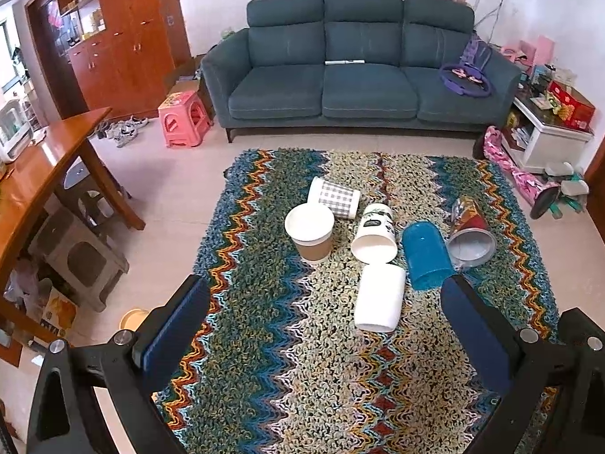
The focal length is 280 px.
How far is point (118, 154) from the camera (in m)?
1.893
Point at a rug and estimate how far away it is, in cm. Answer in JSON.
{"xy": [250, 329], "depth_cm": 36.7}
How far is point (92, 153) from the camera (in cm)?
92.9
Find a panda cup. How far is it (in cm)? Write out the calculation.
Location: (375, 233)
Edge pixels: (355, 234), (394, 232)
Span in pixels = sqrt((394 - 355)^2 + (234 - 232)^2) = 39 px
Physical span ≈ 6.1 cm
Distance from the camera = focal length * physical span / span in pixels = 280 * 6.1 / 39 = 43.8 cm
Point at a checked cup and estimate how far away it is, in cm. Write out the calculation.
Location: (334, 196)
Edge pixels: (309, 190), (358, 207)
Span in pixels = sqrt((358 - 309)^2 + (207 - 190)^2) = 52 px
Physical span ≈ 8.9 cm
Distance from the camera = focal length * physical span / span in pixels = 280 * 8.9 / 52 = 47.9 cm
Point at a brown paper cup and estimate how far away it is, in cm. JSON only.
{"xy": [310, 231], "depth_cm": 39.6}
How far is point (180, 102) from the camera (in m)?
1.671
